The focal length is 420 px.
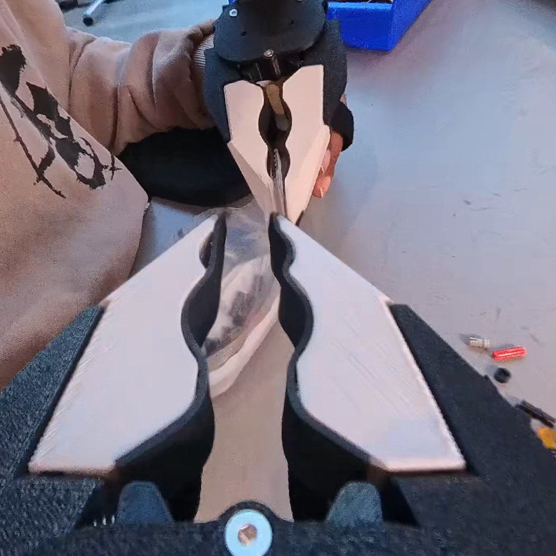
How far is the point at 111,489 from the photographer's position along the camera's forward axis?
2.43 inches

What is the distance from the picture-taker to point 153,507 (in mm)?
58

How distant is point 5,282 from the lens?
0.238 meters

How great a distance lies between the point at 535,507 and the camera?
0.203 ft

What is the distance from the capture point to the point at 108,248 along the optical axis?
0.307 meters

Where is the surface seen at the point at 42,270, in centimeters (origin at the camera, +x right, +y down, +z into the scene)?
(-15.4, -0.5, 26.3)

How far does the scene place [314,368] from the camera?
80 millimetres

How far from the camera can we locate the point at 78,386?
2.92 inches

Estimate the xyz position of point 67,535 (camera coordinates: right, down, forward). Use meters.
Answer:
(-0.026, 0.031, 0.051)

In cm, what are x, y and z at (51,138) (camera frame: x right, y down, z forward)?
(-18.2, -11.1, 32.0)

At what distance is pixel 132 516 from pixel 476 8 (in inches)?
23.63

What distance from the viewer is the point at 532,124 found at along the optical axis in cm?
35.6

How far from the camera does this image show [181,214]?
0.359m
